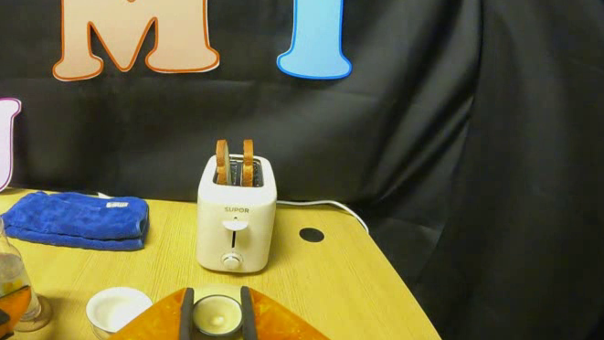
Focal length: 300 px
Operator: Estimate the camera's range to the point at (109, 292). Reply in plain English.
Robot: The estimated depth of the point at (109, 292) from the camera is 29.6 cm.
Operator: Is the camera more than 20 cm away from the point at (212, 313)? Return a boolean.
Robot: False
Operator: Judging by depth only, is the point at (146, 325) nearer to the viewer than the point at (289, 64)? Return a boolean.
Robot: True
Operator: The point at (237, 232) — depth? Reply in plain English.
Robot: Along the camera's viewing axis, the point at (237, 232) is 42.9 cm out.
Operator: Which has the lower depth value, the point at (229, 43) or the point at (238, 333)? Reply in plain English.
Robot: Comparing the point at (229, 43) with the point at (238, 333), the nearer to the camera is the point at (238, 333).
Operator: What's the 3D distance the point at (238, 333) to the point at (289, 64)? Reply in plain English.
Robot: Taking depth into account, the point at (238, 333) and the point at (289, 64) are 57.8 cm apart.
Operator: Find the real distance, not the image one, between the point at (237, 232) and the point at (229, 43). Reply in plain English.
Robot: A string stretched from the point at (237, 232) to the point at (229, 43) would measure 42.5 cm.
